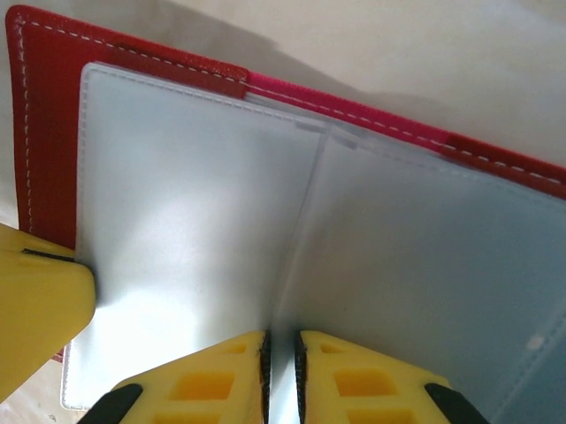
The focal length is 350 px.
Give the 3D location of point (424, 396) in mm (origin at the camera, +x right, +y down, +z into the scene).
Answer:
(24, 31, 59)

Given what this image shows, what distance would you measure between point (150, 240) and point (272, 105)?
0.050 metres

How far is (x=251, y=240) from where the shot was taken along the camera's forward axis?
0.284 ft

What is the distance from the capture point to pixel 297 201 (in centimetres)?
8.0

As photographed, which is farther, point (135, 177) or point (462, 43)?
point (135, 177)

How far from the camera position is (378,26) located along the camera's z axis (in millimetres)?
68

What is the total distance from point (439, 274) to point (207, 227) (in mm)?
56

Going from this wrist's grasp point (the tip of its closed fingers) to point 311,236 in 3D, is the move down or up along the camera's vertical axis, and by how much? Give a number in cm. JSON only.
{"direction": "up", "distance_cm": 3.1}

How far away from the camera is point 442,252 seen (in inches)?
2.86

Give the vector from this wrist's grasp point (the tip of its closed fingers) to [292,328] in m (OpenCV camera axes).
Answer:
(0.002, -0.006, -0.003)

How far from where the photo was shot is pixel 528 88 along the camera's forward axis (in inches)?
2.41

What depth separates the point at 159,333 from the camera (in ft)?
0.341

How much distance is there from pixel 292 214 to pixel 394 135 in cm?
2.8

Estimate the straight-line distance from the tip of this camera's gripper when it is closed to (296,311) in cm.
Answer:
1.3

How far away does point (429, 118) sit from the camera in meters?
0.069

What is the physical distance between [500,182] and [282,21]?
0.056 m

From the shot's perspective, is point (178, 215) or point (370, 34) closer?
point (370, 34)

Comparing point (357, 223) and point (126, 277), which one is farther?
point (126, 277)

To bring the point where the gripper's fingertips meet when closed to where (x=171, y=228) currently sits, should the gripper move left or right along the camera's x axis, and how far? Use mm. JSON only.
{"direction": "left", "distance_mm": 31}

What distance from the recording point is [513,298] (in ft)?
0.233

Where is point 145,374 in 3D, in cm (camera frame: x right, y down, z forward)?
(-2.7, 3.1, 6.8)

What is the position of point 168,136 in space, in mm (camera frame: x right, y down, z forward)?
(-28, -20, 86)

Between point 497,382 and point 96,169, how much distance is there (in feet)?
0.371

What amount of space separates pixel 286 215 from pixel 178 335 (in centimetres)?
5.1

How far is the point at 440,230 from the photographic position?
0.072 meters
